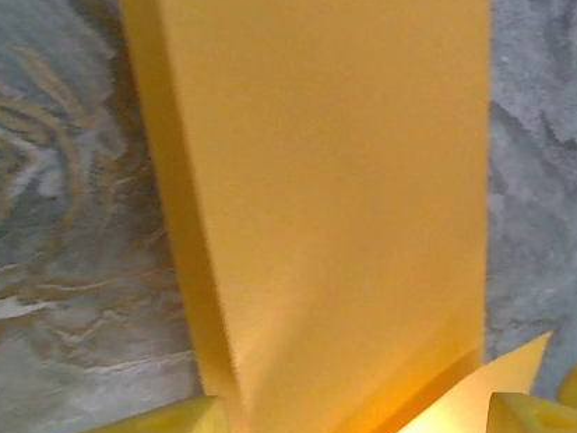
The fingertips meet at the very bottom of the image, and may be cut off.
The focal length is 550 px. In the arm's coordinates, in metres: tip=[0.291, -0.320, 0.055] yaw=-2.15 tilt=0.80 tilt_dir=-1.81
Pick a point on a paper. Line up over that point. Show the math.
Paper: pixel (326, 164)
Where the gripper would land: (273, 376)
Offset right in the image ~ 0.016 m
Offset up in the image ~ 0.041 m
Image right, in the arm's axes = (cos(yaw), sin(yaw)) = (cos(-2.15), sin(-2.15)) = (-0.547, -0.837)
Image up, in the arm's axes = (-sin(yaw), cos(yaw)) = (0.837, -0.547)
Move = offset right * image right + offset up * image up = 0.016 * (-0.547, -0.837) + 0.041 * (0.837, -0.547) = (0.026, -0.036) m
New position = tip + move = (0.291, -0.320) + (0.026, -0.036) = (0.317, -0.356) m
Length of the move = sqrt(0.026**2 + (-0.036)**2) = 0.044 m
Lined up before moving (within 0.02 m)? 0.044 >= 0.02, so no
